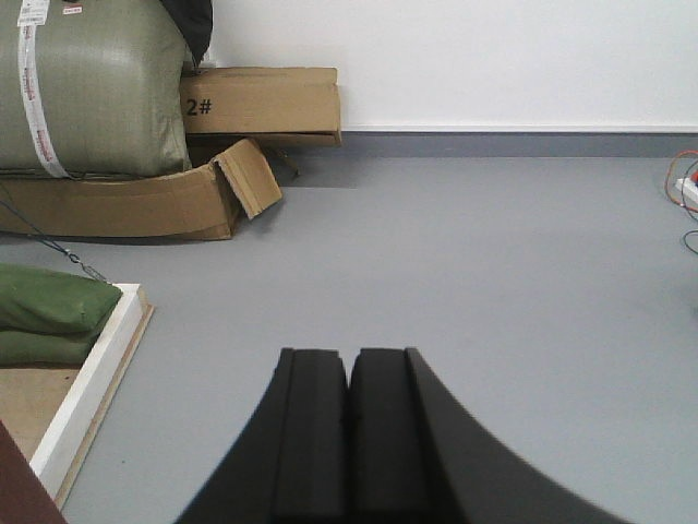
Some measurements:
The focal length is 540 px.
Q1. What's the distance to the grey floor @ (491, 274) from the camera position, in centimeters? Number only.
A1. 153.0

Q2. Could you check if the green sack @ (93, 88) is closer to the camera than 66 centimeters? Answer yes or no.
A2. no

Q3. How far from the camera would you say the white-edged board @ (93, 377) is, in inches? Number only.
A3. 45.3

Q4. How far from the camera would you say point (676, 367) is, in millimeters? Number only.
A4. 1252

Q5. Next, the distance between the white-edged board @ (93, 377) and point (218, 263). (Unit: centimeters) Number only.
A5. 52.2

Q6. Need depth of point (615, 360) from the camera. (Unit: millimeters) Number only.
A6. 1272

